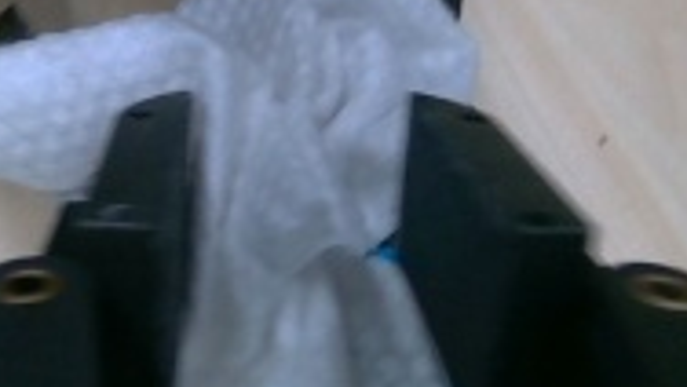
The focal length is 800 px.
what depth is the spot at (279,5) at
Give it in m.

0.108 m

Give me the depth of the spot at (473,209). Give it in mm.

78 mm

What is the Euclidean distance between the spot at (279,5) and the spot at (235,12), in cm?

0.6 cm

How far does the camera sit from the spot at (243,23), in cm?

10.6 cm

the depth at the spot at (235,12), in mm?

106 mm

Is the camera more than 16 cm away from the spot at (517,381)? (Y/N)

N

